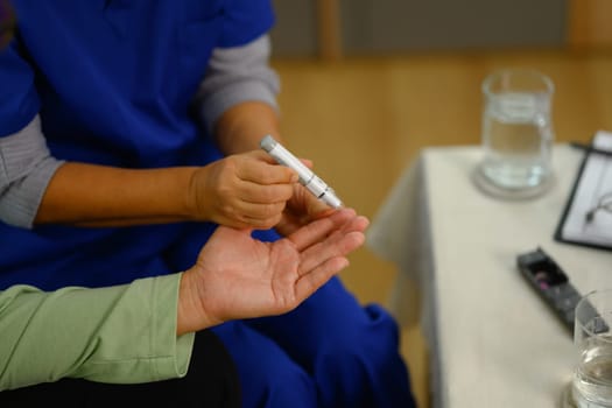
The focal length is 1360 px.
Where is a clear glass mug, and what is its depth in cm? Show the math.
Position in the image: (516, 133)
Edge pixels: (513, 197), (519, 69)
Size in the image = √((519 - 513)² + (197 - 69)²) = 128 px
True size ≈ 12.5 cm
Distance from the camera = focal length × true size / size in the image = 1360 × 12.5 / 128 = 132.8 cm
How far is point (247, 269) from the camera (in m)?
1.134
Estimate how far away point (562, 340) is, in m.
1.112
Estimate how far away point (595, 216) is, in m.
1.226
